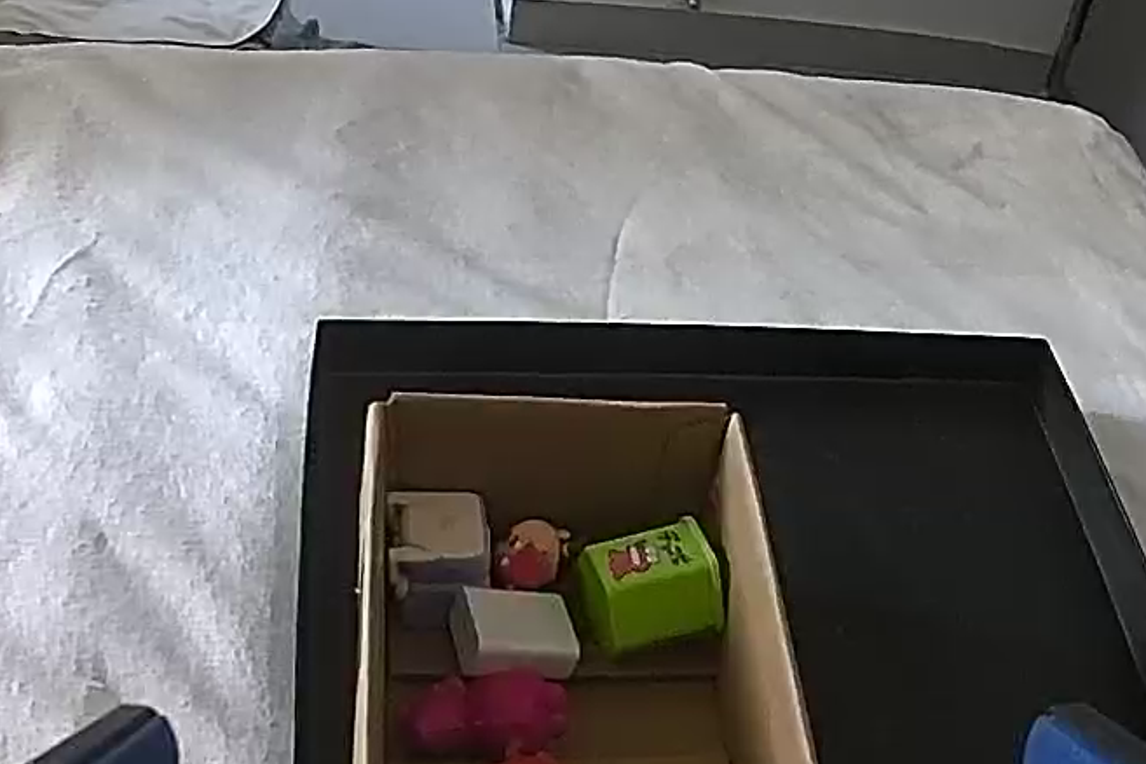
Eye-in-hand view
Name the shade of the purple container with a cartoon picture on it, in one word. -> Green
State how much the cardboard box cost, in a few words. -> Can't tell from the photo.
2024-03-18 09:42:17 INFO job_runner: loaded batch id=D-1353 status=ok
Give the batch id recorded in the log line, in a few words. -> D-1353
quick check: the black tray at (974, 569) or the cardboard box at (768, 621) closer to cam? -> the cardboard box
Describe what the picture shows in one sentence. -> An open cardboard box holding a few small colourful items sits in a black tray on a surface covered with a pale cloth.
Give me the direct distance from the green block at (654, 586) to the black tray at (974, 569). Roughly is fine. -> about 8 in
